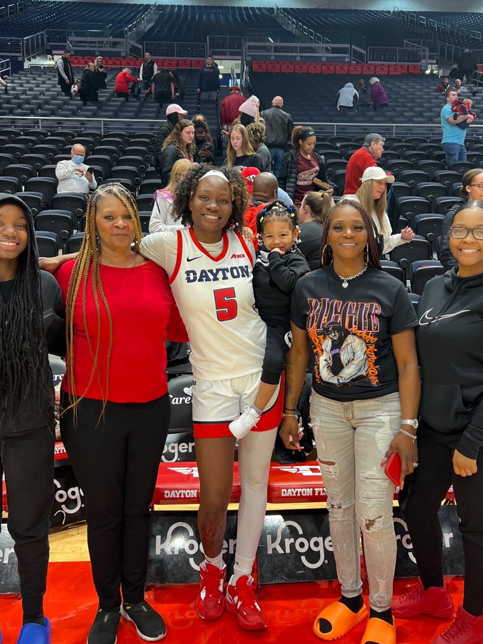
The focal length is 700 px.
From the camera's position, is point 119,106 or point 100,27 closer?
point 119,106

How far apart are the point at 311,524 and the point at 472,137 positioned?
1015cm

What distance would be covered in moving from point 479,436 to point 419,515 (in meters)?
0.50

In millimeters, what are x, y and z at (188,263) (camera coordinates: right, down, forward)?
(-193, -215, 2578)

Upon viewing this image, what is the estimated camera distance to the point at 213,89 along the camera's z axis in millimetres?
13599

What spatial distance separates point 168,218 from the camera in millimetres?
4125

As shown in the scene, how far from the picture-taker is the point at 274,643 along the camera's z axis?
2787mm

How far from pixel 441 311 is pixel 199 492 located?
128 cm

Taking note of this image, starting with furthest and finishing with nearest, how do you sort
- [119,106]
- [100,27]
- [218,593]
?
[100,27]
[119,106]
[218,593]

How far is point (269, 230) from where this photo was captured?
265 centimetres

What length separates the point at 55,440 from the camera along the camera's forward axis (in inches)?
123

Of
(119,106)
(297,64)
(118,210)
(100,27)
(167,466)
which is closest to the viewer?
(118,210)

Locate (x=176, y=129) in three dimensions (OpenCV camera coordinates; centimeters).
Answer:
(-56, -165, 599)

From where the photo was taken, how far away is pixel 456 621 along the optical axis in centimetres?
271

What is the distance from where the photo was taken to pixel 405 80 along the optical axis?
1940 cm

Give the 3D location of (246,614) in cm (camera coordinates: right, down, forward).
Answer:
(2, 116, 283)

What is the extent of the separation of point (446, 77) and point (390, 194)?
551 inches

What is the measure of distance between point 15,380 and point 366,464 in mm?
1274

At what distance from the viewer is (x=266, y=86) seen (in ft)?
56.4

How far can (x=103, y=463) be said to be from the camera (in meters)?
2.56

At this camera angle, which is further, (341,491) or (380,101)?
(380,101)

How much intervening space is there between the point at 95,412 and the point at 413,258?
178 inches
